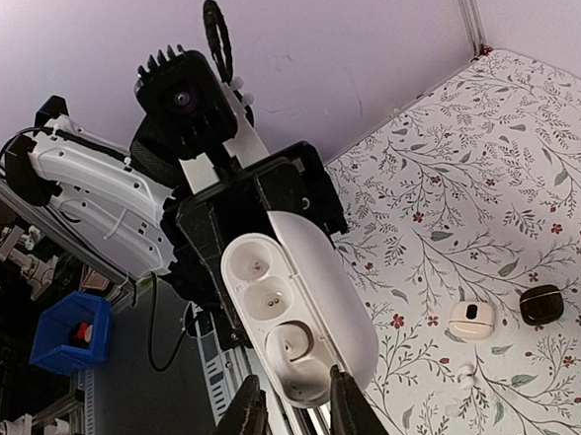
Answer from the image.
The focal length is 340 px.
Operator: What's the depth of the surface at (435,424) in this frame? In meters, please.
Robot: Approximately 0.299 meters.
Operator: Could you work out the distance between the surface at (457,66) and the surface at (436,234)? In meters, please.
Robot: approx 0.516 meters
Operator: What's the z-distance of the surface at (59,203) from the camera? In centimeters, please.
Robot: Looks like 35.0 centimeters.
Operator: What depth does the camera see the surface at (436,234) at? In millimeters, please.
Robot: Maybe 446 millimeters.
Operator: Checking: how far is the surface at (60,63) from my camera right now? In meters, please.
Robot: 0.441 meters.
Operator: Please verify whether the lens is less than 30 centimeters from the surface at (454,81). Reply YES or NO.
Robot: NO
